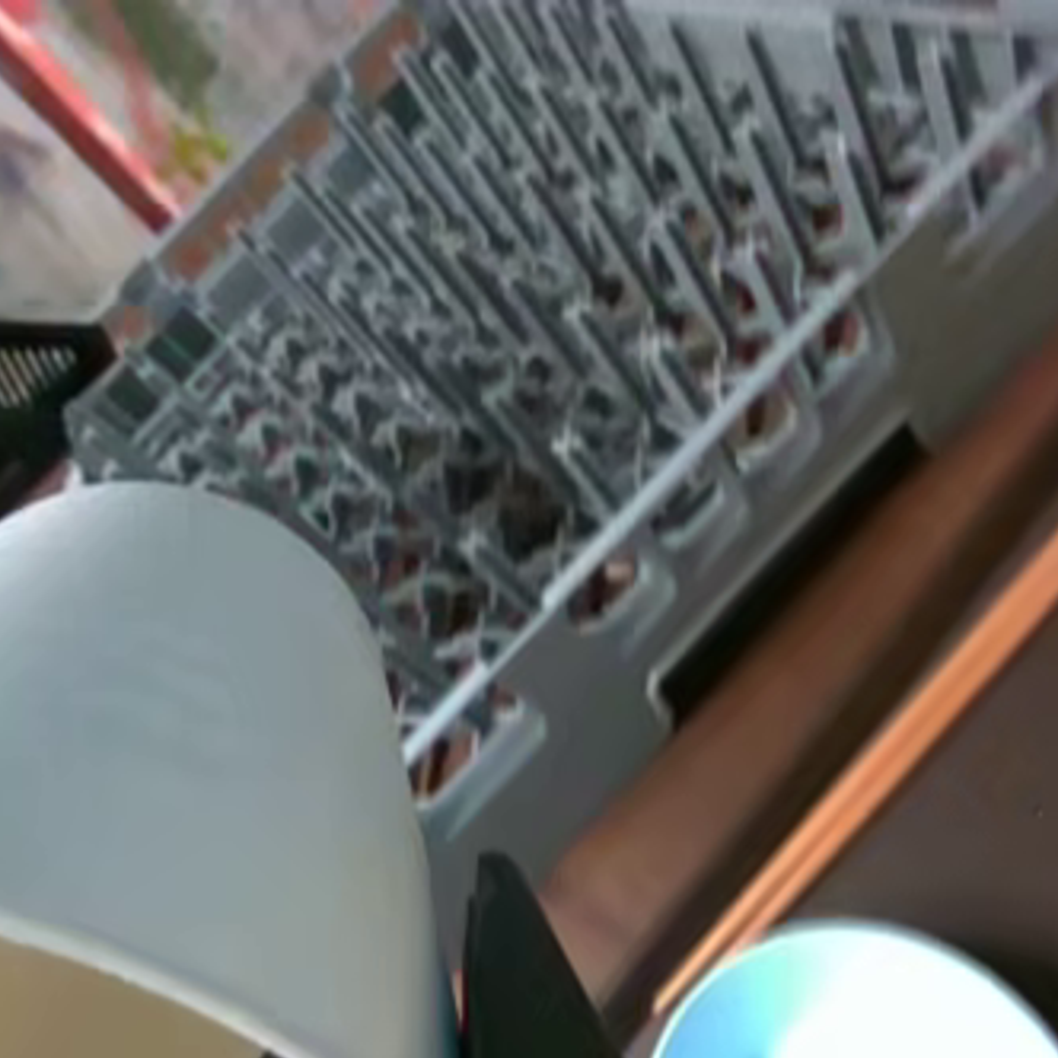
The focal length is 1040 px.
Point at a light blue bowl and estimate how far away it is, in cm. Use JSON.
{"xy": [852, 1040], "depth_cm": 32.6}
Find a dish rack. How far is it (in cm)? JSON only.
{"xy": [632, 250], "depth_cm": 56.2}
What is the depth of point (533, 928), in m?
0.08
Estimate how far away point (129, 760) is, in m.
0.07
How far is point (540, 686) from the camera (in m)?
0.38
